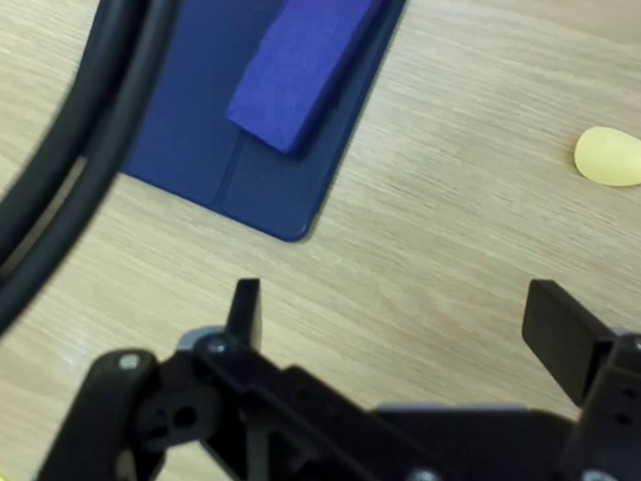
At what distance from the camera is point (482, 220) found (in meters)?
0.33

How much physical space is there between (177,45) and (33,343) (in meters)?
0.26

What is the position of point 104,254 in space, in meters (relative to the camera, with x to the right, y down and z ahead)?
(-0.164, 0.011, 0.365)

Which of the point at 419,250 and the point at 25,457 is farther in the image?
the point at 25,457

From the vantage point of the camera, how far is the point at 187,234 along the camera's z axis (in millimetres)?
356

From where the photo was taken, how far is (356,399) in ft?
1.17

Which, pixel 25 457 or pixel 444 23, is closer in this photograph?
pixel 444 23

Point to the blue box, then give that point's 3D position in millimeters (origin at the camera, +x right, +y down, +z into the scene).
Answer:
(303, 73), at (-10, -99, 292)

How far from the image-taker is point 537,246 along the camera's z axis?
1.092 ft

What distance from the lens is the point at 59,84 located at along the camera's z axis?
13.83 inches

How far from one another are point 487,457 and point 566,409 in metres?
0.31

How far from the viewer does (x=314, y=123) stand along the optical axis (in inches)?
12.42

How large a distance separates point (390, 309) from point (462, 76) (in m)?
0.16

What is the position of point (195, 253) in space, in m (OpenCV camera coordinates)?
(-0.092, 0.010, 0.357)

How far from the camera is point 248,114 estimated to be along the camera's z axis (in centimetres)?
30.1

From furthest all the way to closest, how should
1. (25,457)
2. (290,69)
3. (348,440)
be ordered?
(25,457) > (290,69) > (348,440)

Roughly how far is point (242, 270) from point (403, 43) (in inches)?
7.52

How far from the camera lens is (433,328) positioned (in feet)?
1.13
